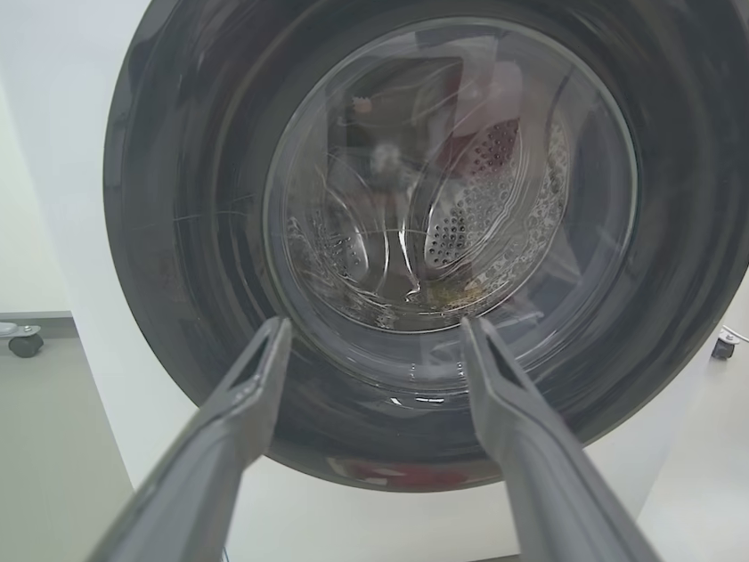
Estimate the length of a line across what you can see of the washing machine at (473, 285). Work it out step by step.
Physical size ≈ 55.7 cm
Edges: (68, 285), (737, 285)
Size in pixels = 737 - 68 = 669 px
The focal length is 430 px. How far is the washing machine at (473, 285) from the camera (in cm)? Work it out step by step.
Distance = focal length * physical size / size in pixels = 430 * 55.7 / 669 = 35.8 cm
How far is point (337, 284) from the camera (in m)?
0.388
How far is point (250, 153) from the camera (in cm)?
29.4
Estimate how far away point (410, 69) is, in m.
0.286
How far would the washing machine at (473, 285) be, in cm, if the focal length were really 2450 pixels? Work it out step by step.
Distance = focal length * physical size / size in pixels = 2450 * 55.7 / 669 = 204.0 cm
